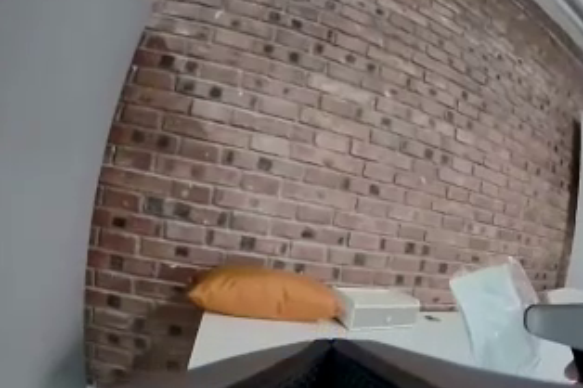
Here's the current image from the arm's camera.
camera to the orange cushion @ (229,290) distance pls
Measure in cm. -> 61.7 cm
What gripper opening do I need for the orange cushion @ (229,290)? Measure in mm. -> 120 mm
